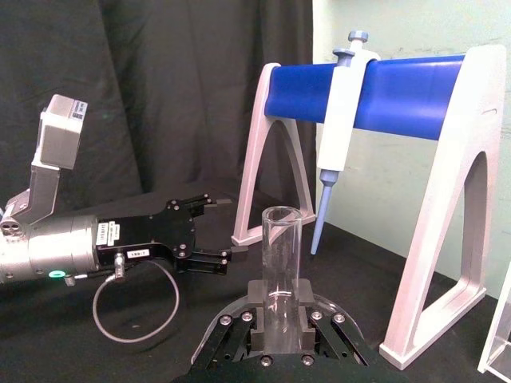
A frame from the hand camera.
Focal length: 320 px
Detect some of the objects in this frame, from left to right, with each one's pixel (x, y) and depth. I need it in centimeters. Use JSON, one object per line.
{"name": "white and blue pipette", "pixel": [348, 74], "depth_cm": 30.4}
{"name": "blue and white rack", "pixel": [456, 102], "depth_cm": 24.2}

